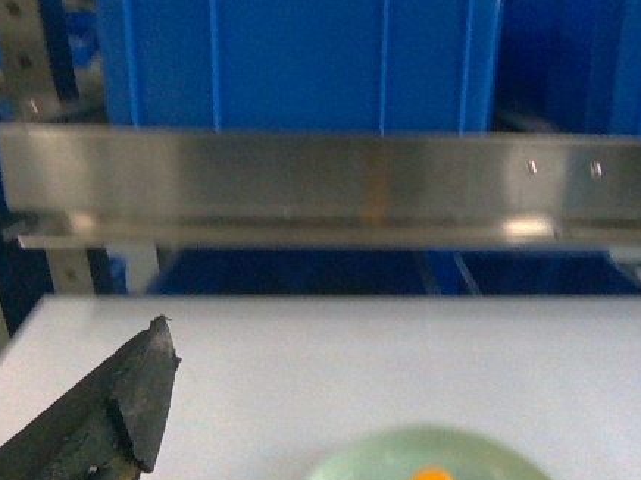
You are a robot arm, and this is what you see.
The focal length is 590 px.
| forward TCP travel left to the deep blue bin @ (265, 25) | 38.8 centimetres |
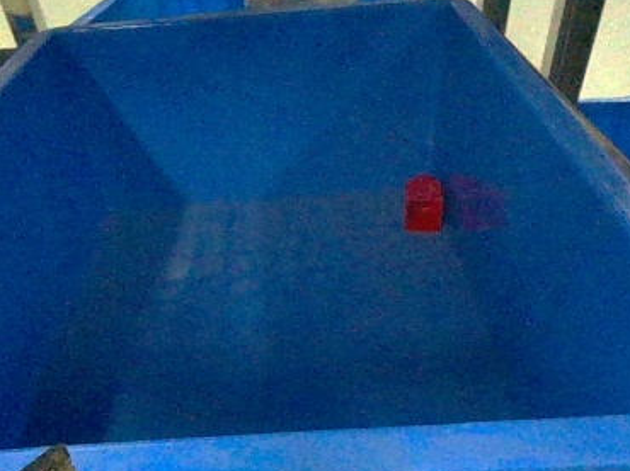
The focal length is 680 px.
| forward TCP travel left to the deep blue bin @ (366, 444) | 6.8 centimetres |
